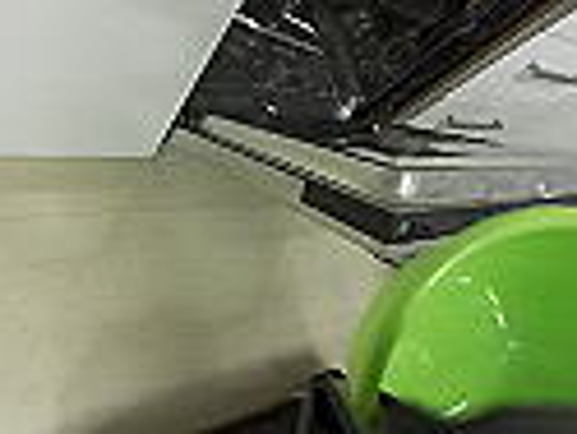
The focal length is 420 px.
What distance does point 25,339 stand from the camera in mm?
800

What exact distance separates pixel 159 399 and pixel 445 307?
0.88 m

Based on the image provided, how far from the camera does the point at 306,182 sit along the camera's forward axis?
49.5cm

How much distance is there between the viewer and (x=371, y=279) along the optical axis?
4.347 ft

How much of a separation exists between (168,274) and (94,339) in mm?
212

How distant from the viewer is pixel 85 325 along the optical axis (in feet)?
2.82

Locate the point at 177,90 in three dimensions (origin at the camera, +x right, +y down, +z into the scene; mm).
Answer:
(-201, -230, 747)

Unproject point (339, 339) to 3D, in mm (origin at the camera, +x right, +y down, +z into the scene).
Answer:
(141, 345, 1187)

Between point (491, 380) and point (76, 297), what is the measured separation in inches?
34.94

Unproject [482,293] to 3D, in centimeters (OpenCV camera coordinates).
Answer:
(7.2, 2.8, 16.0)

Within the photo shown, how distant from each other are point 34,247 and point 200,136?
442 mm

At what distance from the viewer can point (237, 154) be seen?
0.64m

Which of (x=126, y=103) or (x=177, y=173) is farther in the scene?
(x=177, y=173)

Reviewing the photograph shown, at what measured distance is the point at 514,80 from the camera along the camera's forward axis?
3.414 ft

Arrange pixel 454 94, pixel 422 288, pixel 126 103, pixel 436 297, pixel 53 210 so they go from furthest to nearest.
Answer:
pixel 454 94 > pixel 53 210 > pixel 126 103 > pixel 436 297 > pixel 422 288

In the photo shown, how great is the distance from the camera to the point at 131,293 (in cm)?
92.9

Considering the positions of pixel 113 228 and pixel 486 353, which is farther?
pixel 113 228

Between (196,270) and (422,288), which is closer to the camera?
(422,288)

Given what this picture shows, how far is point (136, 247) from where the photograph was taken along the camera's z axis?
3.170 feet

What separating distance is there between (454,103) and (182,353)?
0.91 metres

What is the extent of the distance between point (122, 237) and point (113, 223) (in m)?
0.04

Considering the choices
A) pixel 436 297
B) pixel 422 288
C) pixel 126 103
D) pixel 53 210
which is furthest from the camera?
pixel 53 210

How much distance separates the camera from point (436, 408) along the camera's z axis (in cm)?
15.9
